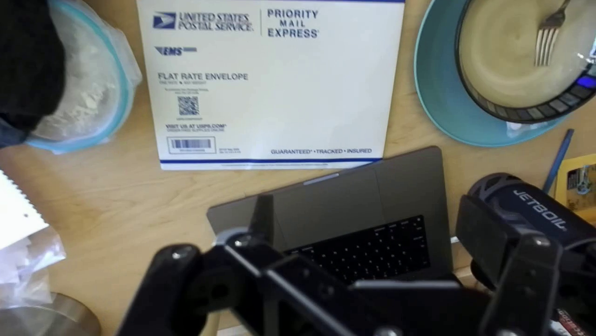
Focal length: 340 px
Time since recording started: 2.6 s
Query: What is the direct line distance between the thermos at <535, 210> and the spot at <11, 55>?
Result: 58.4 cm
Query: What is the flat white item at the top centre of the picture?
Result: A Priority Mail Express envelope
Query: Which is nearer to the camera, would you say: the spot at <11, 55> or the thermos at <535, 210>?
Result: The spot at <11, 55>
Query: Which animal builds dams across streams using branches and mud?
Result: Beavers build dams across streams using branches and mud.
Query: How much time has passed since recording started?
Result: 2.6 seconds
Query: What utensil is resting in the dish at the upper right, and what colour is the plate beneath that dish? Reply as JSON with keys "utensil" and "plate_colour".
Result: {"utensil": "fork", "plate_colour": "teal"}
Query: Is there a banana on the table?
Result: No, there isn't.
